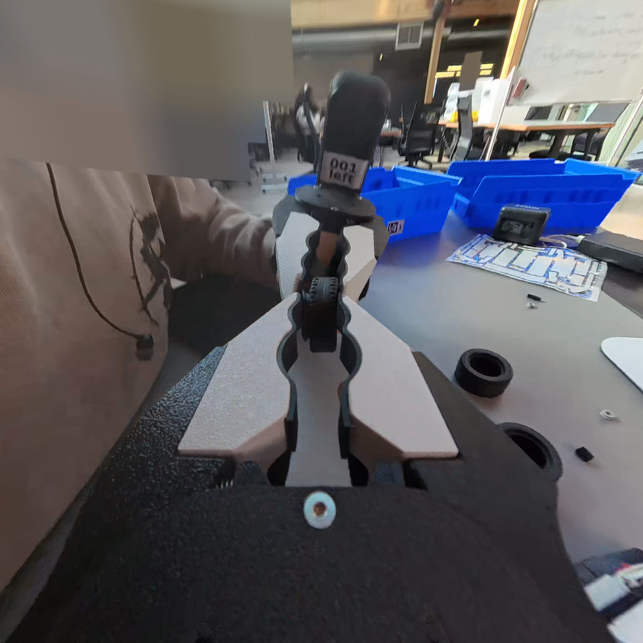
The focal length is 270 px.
Of point (203, 280) and the small wheel hub @ (322, 287), the shallower in depth is the small wheel hub @ (322, 287).
The z-distance from the camera to point (367, 435) is 6.9 cm.
Point (344, 351) appears at a camera distance of 10.8 cm.
